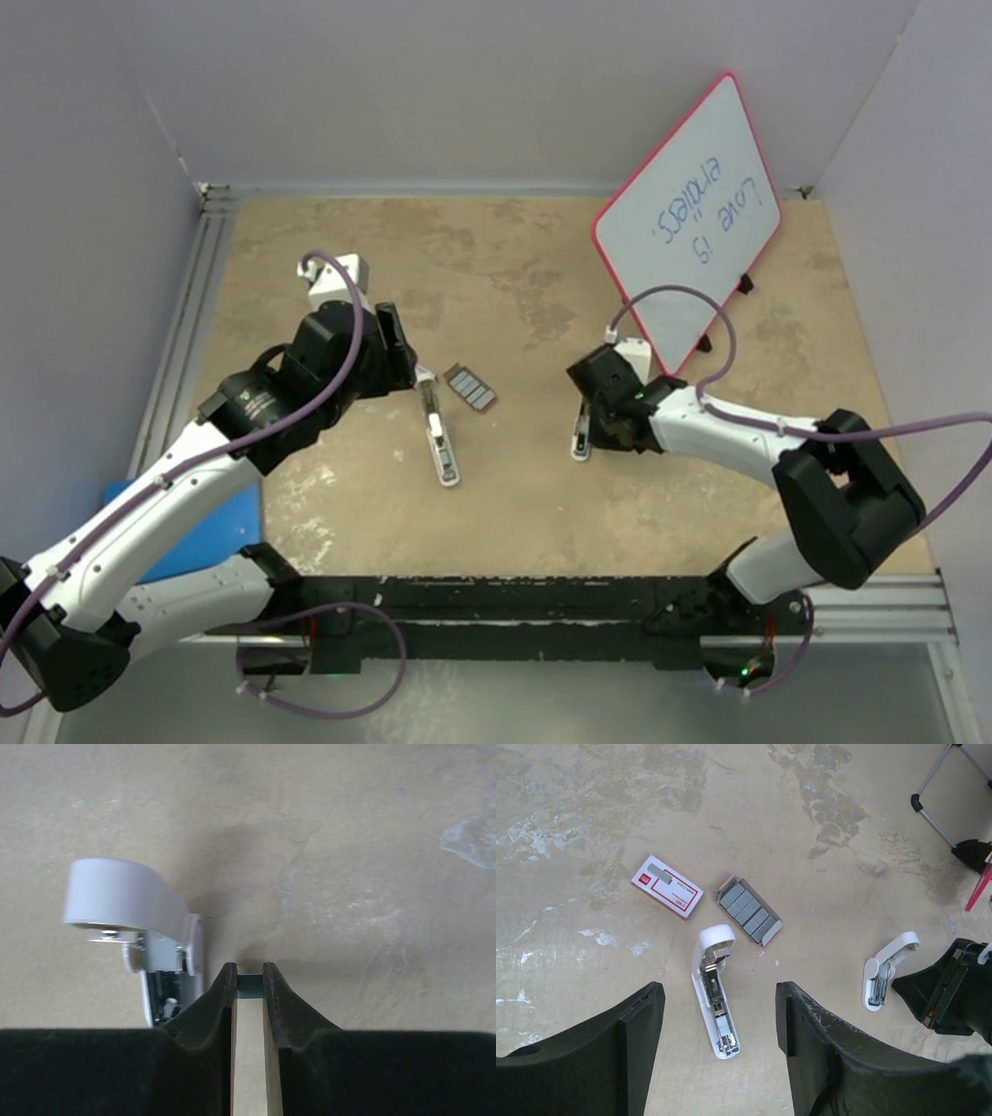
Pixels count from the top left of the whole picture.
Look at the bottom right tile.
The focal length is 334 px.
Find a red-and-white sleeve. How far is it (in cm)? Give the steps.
Pixel: (666, 885)
Edges: (639, 867), (695, 905)
Size in the image = √((695 - 639)² + (905 - 867)²) = 68 px
Actual size ≈ 6.9 cm
Depth = focal length · actual size / size in the image = 334 · 6.9 / 68 = 33.9 cm
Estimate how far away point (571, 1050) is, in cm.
7.2
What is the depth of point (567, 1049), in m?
0.073
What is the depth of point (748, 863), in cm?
39.9
